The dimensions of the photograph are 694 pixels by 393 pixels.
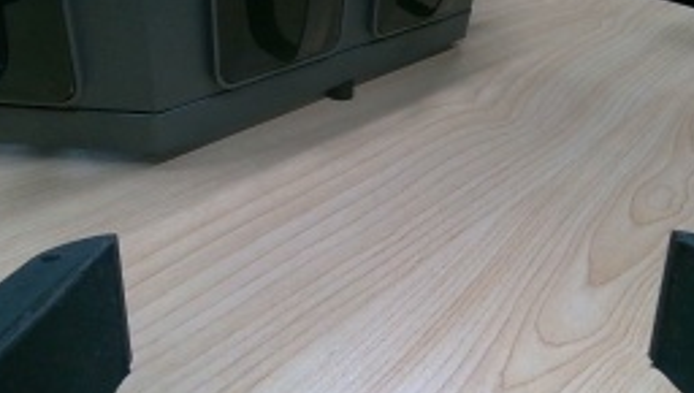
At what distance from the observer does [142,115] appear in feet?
0.885

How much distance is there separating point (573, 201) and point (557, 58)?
0.203m

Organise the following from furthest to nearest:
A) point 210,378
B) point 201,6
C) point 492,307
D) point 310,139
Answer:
point 310,139, point 201,6, point 492,307, point 210,378

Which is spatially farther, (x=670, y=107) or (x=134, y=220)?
(x=670, y=107)

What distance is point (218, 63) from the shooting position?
285mm

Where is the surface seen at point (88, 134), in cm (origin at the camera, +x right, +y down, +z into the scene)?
(-12.4, -3.0, 27.7)

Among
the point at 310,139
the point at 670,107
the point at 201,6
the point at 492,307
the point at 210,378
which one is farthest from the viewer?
the point at 670,107

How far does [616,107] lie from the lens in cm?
38.3

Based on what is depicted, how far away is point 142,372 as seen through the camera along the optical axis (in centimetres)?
17.5

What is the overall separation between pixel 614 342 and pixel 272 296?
0.122 meters

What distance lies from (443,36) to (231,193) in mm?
244

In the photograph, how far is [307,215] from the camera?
0.825ft

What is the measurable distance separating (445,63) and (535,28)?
0.133 m

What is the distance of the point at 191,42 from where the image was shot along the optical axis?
10.57 inches

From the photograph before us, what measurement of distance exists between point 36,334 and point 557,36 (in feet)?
1.620

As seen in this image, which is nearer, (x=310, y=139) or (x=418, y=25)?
(x=310, y=139)

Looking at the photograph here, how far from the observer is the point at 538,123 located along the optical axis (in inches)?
13.81

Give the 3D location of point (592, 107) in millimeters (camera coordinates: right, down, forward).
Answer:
(155, -56, 379)

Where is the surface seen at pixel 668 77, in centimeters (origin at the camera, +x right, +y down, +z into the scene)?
(23.4, -8.7, 44.0)

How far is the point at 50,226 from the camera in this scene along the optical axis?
22.6cm

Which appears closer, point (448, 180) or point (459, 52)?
point (448, 180)

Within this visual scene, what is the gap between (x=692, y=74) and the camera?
449 mm
